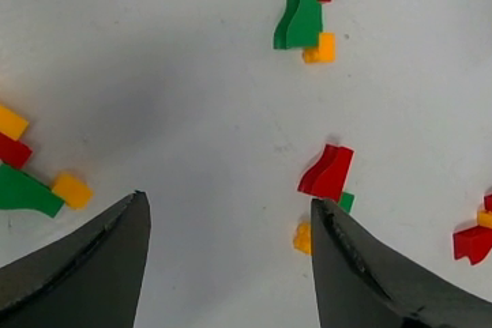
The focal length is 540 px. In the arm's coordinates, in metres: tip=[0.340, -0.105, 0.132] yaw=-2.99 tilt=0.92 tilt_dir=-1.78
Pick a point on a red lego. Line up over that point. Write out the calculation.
Red lego: at (3, 149)
Where the gripper would land: (131, 169)
Error right in the picture ≈ -0.058 m
Error up in the picture ≈ 0.011 m
Picture right, in the arm's axes = (cos(yaw), sin(yaw)) = (cos(-2.99), sin(-2.99)) = (-0.989, -0.151)
Picture up, in the arm's axes = (-sin(yaw), cos(yaw)) = (0.151, -0.989)
Move = error right * picture right + error up * picture up = -0.058 * (-0.989, -0.151) + 0.011 * (0.151, -0.989) = (0.059, -0.002) m
Target = tip + move = (0.340, -0.105) + (0.059, -0.002) = (0.399, -0.107) m
Length of the move = sqrt(0.059^2 + (-0.002)^2) = 0.059 m
Lined up before moving (within 0.02 m)? 0.059 >= 0.02, so no
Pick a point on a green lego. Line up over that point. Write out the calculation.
Green lego: at (10, 189)
Where the gripper would land: (131, 169)
Error right in the picture ≈ -0.055 m
Error up in the picture ≈ -0.006 m
Picture right, in the arm's axes = (cos(yaw), sin(yaw)) = (cos(-2.99), sin(-2.99)) = (-0.989, -0.151)
Picture up, in the arm's axes = (-sin(yaw), cos(yaw)) = (0.151, -0.989)
Move = error right * picture right + error up * picture up = -0.055 * (-0.989, -0.151) + (-0.006) * (0.151, -0.989) = (0.053, 0.014) m
Target = tip + move = (0.340, -0.105) + (0.053, 0.014) = (0.393, -0.091) m
Length of the move = sqrt(0.053^2 + 0.014^2) = 0.055 m
Lined up before moving (within 0.02 m)? 0.055 >= 0.02, so no
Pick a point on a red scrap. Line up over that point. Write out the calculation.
Red scrap: at (473, 242)
Where the gripper would land: (131, 169)
Error right in the picture ≈ 0.226 m
Error up in the picture ≈ -0.054 m
Picture right, in the arm's axes = (cos(yaw), sin(yaw)) = (cos(-2.99), sin(-2.99)) = (-0.989, -0.151)
Picture up, in the arm's axes = (-sin(yaw), cos(yaw)) = (0.151, -0.989)
Move = error right * picture right + error up * picture up = 0.226 * (-0.989, -0.151) + (-0.054) * (0.151, -0.989) = (-0.232, 0.019) m
Target = tip + move = (0.340, -0.105) + (-0.232, 0.019) = (0.108, -0.086) m
Length of the move = sqrt((-0.232)^2 + 0.019^2) = 0.233 m
Lined up before moving (within 0.02 m)? 0.233 >= 0.02, so no
